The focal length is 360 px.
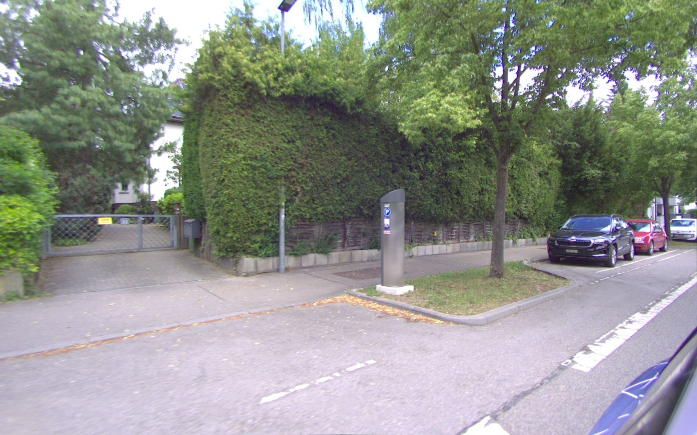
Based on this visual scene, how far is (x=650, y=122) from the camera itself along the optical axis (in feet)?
59.9

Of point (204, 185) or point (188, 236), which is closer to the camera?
point (204, 185)

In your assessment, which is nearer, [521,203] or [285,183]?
[285,183]

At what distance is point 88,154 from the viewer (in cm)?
1594

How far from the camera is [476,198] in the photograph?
1303 cm

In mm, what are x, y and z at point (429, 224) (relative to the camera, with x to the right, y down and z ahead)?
(2975, 356, 12457)

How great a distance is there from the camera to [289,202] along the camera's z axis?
8.65 m

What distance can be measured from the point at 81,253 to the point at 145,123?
242 inches

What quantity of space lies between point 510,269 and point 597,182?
10.6m

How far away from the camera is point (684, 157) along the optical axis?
17054 millimetres

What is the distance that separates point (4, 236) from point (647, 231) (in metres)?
20.1

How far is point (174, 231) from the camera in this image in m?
12.3

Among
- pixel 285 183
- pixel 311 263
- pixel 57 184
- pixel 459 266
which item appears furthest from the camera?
pixel 57 184

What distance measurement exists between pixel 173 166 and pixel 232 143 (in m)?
6.46

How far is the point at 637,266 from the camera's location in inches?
430

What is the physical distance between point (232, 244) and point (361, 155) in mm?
3914

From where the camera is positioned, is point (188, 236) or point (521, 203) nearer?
point (188, 236)

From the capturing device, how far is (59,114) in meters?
12.2

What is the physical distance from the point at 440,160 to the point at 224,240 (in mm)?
7251

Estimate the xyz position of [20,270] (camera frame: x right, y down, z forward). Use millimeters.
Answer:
(-5235, 892, 5834)

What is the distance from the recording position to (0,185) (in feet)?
22.3

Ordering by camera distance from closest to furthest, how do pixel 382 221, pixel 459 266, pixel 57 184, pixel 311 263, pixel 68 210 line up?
pixel 382 221 → pixel 311 263 → pixel 459 266 → pixel 57 184 → pixel 68 210

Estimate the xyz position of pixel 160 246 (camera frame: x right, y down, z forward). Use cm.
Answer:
(-611, 108, 1204)
